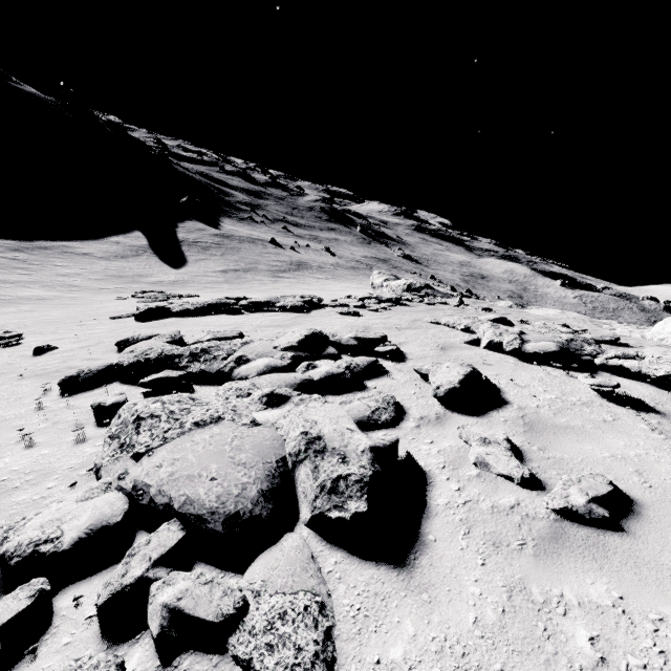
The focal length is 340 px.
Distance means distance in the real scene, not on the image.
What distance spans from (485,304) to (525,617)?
26798mm

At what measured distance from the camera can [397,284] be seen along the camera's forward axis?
31.6m

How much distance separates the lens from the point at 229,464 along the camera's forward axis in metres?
3.24

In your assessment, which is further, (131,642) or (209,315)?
(209,315)

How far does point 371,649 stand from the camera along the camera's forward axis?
6.61ft

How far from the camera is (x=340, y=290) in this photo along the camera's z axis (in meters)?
36.7

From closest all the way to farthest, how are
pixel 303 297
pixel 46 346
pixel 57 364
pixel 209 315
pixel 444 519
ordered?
1. pixel 444 519
2. pixel 57 364
3. pixel 46 346
4. pixel 209 315
5. pixel 303 297

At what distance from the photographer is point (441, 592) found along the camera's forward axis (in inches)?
91.0

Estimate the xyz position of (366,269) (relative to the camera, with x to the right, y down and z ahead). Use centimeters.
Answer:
(609, -1290, 6606)

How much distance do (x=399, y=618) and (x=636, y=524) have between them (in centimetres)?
215

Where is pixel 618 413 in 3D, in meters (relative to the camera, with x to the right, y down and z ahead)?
(4.00, 1.11, 4.75)

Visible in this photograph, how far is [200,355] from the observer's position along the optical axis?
23.2ft

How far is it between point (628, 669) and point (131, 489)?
12.8ft

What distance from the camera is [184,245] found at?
49.2 meters

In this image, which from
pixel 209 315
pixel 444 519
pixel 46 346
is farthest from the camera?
pixel 209 315

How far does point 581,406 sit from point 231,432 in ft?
16.1

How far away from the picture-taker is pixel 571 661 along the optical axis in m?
1.90

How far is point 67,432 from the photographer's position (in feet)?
16.7

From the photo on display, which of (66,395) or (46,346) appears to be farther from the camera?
(46,346)

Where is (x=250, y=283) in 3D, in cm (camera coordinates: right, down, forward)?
(-922, -560, 3619)

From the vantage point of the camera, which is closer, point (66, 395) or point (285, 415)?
point (285, 415)

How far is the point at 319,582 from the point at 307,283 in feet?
129

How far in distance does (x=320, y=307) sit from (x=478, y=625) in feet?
45.6
